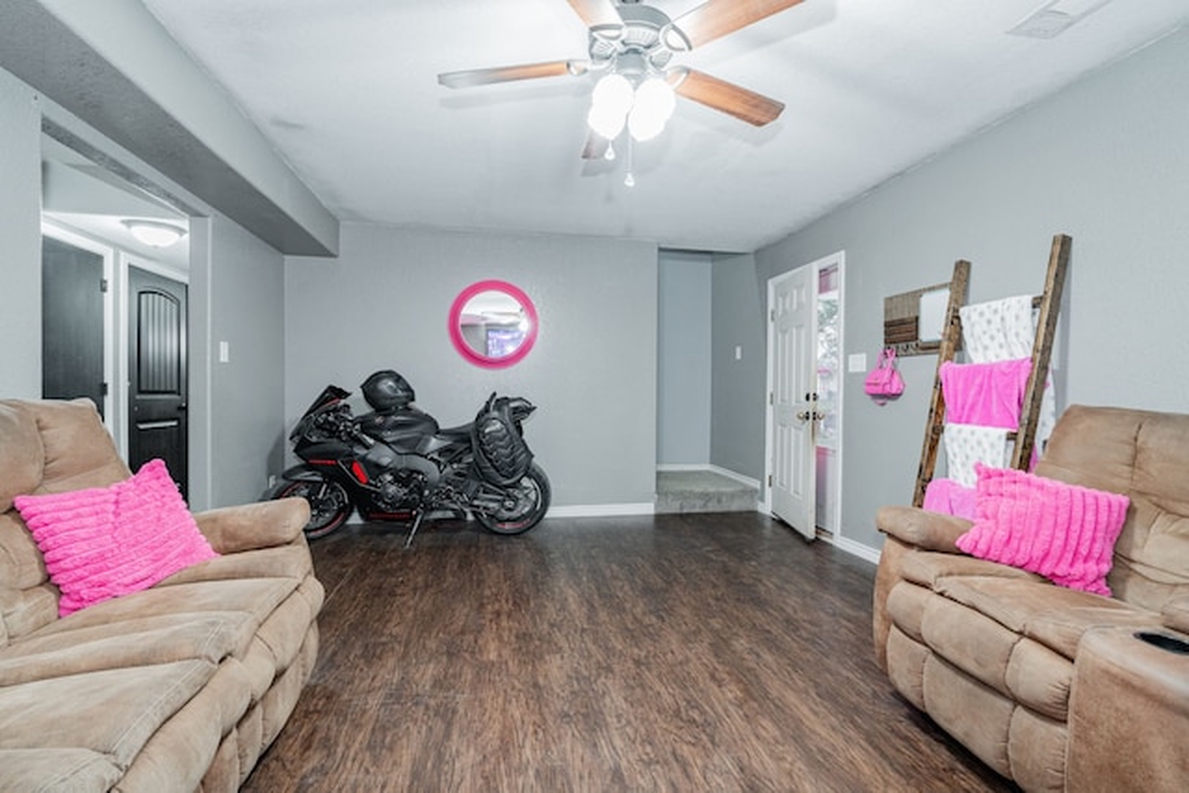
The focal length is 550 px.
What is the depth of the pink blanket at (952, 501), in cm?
259.8
